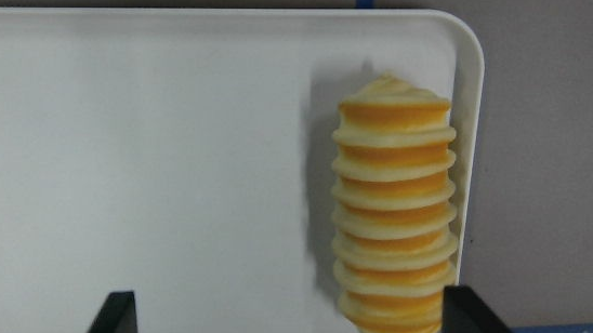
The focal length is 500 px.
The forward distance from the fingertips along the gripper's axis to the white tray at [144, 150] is 131 millimetres.
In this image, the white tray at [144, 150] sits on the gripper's left.
